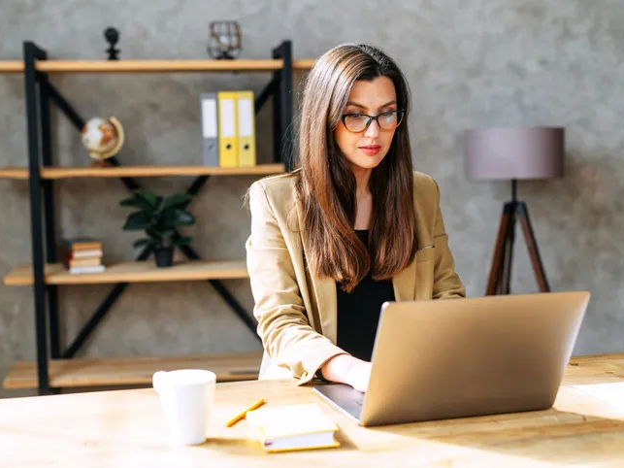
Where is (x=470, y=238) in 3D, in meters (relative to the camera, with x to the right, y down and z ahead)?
(0.77, 0.02, 3.82)

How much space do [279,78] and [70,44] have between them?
945 millimetres

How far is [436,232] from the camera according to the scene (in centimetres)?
195

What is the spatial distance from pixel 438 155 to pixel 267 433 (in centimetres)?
281

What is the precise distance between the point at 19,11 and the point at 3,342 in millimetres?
1489

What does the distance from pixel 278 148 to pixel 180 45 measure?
0.65 meters

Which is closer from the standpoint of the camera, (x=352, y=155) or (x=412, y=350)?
(x=412, y=350)

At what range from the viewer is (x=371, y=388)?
1.17 meters

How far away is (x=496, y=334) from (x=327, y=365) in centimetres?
40

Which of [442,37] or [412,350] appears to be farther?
[442,37]

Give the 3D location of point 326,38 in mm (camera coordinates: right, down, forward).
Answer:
(68, -912, 3636)

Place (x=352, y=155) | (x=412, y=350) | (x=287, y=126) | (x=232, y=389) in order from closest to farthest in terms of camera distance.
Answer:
(x=412, y=350) < (x=232, y=389) < (x=352, y=155) < (x=287, y=126)

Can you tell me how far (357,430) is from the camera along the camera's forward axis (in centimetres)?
120

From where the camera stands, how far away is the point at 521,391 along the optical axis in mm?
1270

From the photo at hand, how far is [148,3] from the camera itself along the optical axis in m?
3.50

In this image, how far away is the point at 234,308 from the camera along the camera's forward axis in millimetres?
3639

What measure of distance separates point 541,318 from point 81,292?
2778mm

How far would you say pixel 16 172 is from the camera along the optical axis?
3156 millimetres

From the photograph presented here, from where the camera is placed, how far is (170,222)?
3276 mm

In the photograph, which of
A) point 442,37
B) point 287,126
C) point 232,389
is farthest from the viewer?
point 442,37

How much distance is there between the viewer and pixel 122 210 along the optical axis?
357cm

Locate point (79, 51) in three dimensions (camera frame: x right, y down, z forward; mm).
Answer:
(-1041, -813, 3472)

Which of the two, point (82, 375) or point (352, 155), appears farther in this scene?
point (82, 375)
